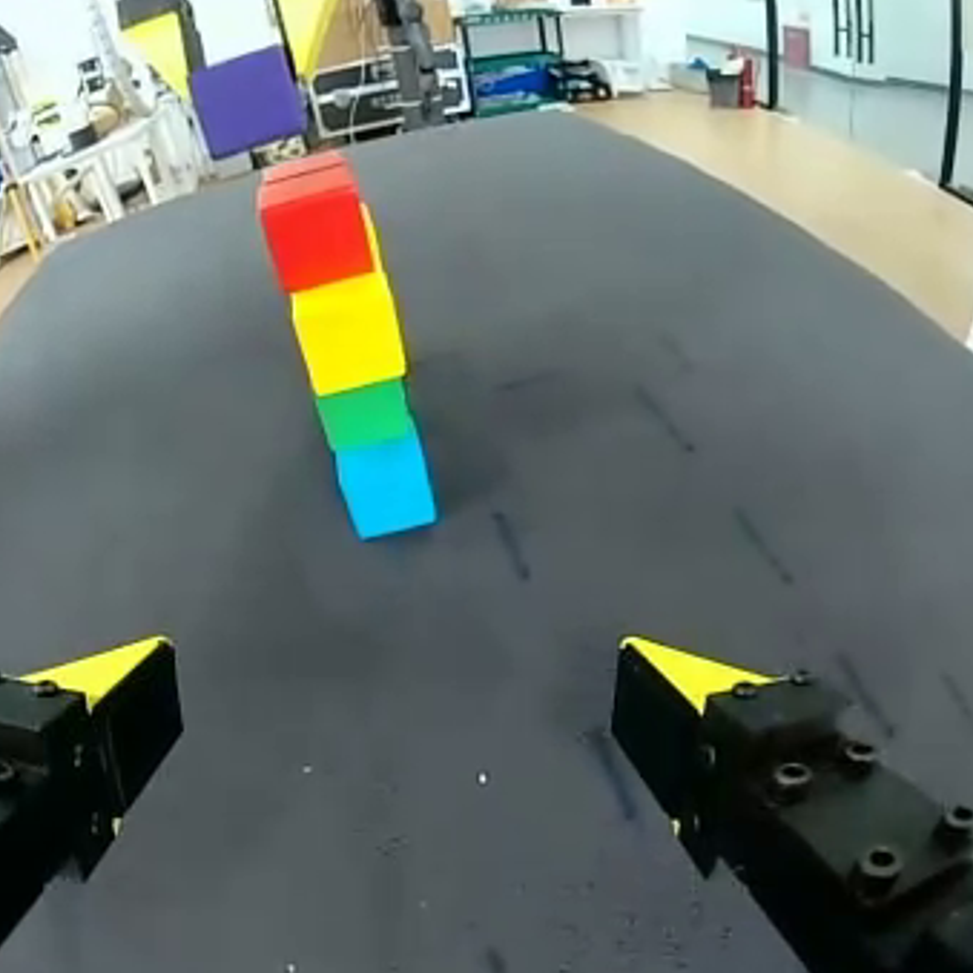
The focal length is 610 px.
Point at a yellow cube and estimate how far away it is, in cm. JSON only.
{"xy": [345, 320], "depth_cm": 17.8}
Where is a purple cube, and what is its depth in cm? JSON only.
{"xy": [248, 104], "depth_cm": 16.2}
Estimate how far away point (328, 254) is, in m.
0.179
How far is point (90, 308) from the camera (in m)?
0.456
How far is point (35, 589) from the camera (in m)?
0.227
